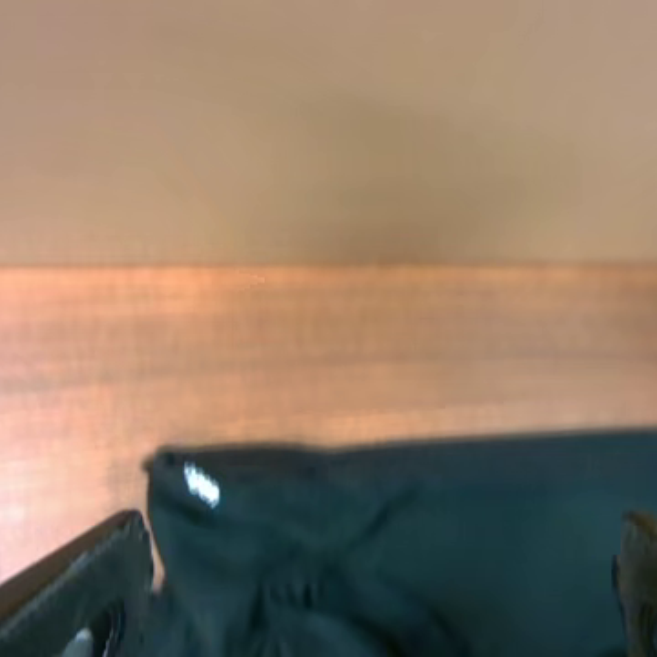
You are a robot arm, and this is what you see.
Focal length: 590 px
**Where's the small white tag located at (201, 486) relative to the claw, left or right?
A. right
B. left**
B.

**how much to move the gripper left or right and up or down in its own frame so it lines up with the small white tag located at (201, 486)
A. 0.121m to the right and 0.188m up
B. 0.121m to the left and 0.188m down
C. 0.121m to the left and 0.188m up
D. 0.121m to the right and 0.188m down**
B.

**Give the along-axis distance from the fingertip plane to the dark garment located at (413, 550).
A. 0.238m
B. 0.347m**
A.

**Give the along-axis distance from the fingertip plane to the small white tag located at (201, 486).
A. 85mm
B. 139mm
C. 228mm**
C.

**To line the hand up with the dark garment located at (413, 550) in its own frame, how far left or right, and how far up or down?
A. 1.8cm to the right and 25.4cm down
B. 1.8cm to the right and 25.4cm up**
A.

